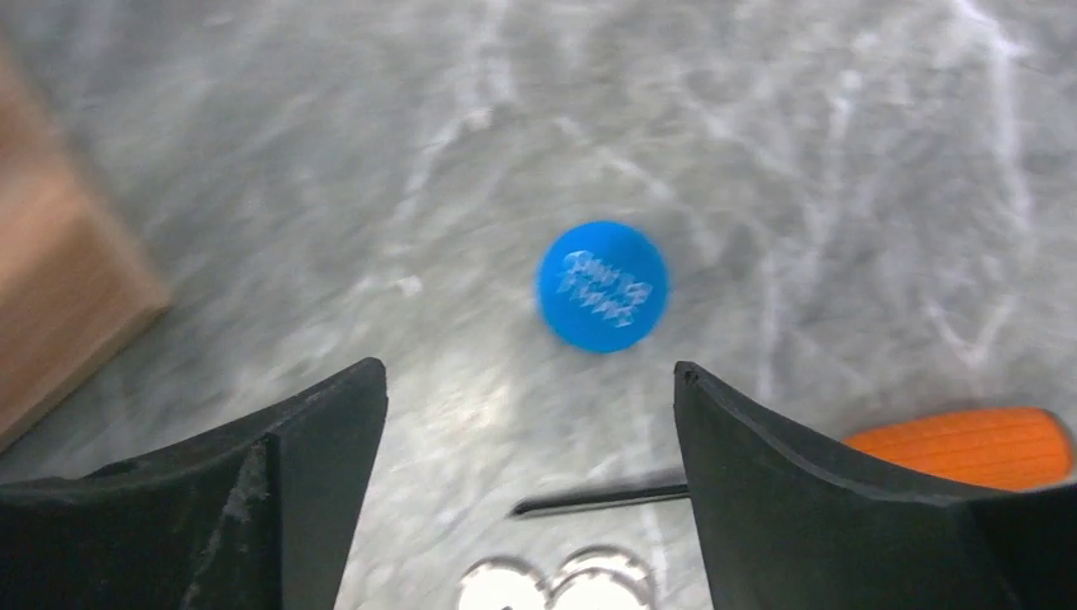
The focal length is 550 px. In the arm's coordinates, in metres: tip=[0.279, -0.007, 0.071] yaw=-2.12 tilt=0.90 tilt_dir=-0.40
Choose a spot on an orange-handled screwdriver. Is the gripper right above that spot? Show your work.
Orange-handled screwdriver: at (965, 445)
Where the gripper would land: (567, 352)
Offset right in the image ≈ 0.131 m
Offset up in the image ≈ -0.026 m
Image right, in the arm's axes = (cos(yaw), sin(yaw)) = (cos(-2.12), sin(-2.12)) = (-0.522, -0.853)
Image up, in the arm's axes = (-sin(yaw), cos(yaw)) = (0.853, -0.522)
Move = offset right × image right + offset up × image up = 0.131 × (-0.522, -0.853) + (-0.026) × (0.853, -0.522) = (-0.091, -0.098) m
Target = tip + move = (0.279, -0.007) + (-0.091, -0.098) = (0.188, -0.105) m
Length of the move = √((-0.091)² + (-0.098)²) = 0.134 m
Lined up (within 0.02 m)? 0.134 ≥ 0.02, so no
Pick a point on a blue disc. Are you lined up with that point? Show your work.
Blue disc: at (601, 285)
Where the gripper would land: (567, 352)
Offset right in the image ≈ 0.013 m
Offset up in the image ≈ 0.026 m
Image right, in the arm's axes = (cos(yaw), sin(yaw)) = (cos(-2.12), sin(-2.12)) = (-0.522, -0.853)
Image up, in the arm's axes = (-sin(yaw), cos(yaw)) = (0.853, -0.522)
Move = offset right × image right + offset up × image up = 0.013 × (-0.522, -0.853) + 0.026 × (0.853, -0.522) = (0.015, -0.025) m
Target = tip + move = (0.279, -0.007) + (0.015, -0.025) = (0.294, -0.032) m
Length of the move = √(0.015² + (-0.025)²) = 0.029 m
Lined up (within 0.02 m)? 0.029 ≥ 0.02, so no
